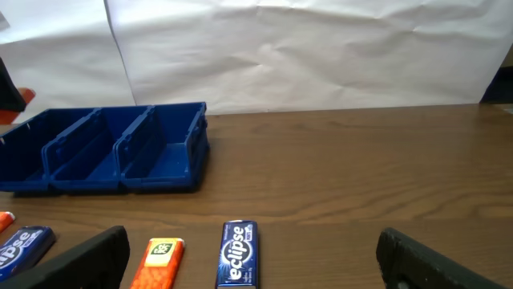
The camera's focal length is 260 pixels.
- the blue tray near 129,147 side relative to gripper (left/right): left
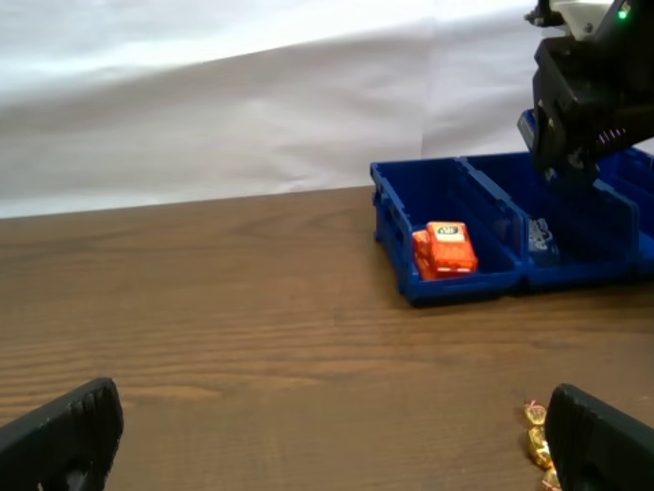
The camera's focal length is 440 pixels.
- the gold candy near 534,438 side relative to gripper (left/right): right
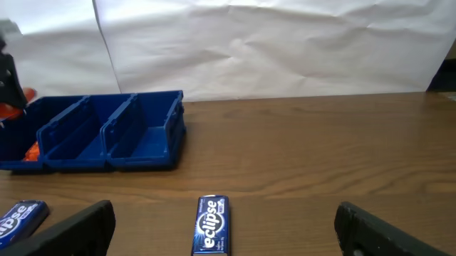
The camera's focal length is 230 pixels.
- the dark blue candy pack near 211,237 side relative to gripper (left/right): left
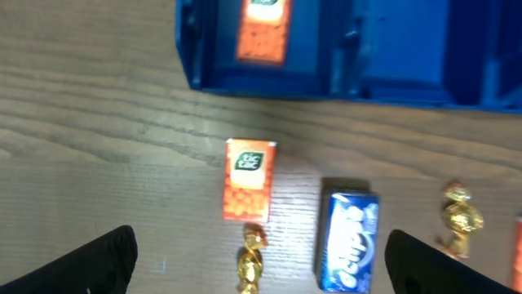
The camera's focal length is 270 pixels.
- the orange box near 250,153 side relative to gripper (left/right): left
